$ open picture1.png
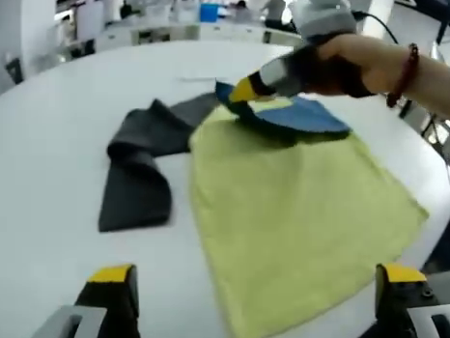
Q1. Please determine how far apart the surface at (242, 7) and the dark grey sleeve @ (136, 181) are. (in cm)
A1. 470.0 centimetres

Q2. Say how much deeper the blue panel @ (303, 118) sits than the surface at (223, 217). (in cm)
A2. 16.6 centimetres

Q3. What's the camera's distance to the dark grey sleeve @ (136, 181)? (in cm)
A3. 23.1 centimetres

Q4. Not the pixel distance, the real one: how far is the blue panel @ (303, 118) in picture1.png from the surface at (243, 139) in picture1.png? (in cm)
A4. 15.3 centimetres

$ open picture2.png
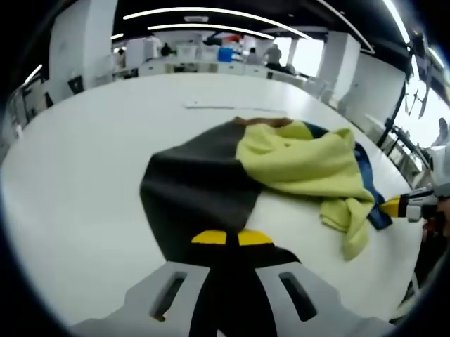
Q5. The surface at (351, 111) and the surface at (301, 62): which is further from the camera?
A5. the surface at (301, 62)

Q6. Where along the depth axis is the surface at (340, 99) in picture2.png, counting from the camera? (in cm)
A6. 285.9 centimetres

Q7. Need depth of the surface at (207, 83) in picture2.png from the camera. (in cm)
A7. 53.7 centimetres

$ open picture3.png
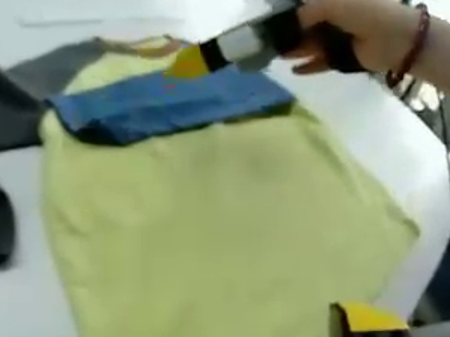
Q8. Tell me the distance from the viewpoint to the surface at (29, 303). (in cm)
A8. 14.6 centimetres

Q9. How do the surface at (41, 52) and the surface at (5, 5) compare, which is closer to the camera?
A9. the surface at (41, 52)

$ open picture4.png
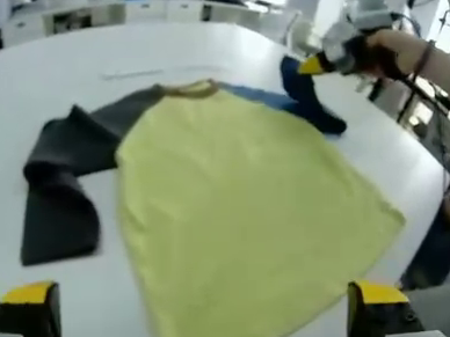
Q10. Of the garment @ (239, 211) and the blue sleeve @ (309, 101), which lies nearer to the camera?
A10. the garment

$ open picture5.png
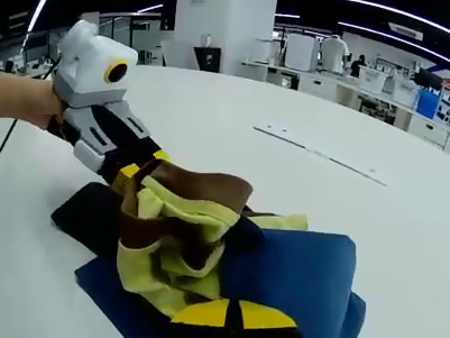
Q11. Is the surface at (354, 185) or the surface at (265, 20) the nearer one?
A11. the surface at (354, 185)

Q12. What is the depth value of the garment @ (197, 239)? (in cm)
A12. 12.6 centimetres

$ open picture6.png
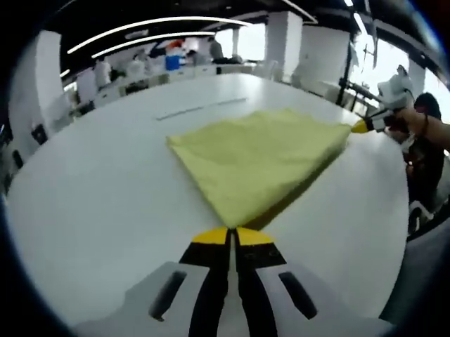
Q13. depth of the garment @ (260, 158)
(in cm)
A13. 21.3 centimetres

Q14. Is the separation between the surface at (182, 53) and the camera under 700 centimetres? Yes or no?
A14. yes

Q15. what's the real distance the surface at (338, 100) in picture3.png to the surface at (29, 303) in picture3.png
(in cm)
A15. 51.7 centimetres

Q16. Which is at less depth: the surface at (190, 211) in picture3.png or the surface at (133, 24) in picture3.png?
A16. the surface at (190, 211) in picture3.png

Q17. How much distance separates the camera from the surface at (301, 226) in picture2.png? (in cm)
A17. 14.2 centimetres

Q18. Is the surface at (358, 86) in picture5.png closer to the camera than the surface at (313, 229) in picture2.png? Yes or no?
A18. no

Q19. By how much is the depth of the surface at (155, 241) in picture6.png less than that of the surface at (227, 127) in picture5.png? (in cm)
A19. 36.3 centimetres

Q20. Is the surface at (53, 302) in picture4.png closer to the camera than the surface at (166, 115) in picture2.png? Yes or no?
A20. yes

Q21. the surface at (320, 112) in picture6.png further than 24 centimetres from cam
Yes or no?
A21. yes

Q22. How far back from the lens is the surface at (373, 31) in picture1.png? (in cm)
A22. 257.2 centimetres

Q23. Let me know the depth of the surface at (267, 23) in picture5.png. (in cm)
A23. 280.9 centimetres

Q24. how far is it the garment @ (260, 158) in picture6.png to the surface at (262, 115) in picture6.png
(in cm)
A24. 17.3 centimetres

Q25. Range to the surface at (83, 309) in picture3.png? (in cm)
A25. 15.8 centimetres

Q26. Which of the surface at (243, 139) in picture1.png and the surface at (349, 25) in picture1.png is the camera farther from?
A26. the surface at (243, 139) in picture1.png

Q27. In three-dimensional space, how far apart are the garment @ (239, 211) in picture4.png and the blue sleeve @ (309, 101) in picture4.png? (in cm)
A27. 27.5 centimetres

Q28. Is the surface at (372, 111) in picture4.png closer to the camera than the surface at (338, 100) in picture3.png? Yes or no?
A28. no

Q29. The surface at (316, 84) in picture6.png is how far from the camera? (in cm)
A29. 347.3 centimetres

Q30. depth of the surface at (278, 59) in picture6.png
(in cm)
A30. 326.0 centimetres

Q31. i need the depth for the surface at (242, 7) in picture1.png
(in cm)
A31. 337.3 centimetres

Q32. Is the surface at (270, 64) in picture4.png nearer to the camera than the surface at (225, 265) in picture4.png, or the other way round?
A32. the surface at (225, 265) in picture4.png

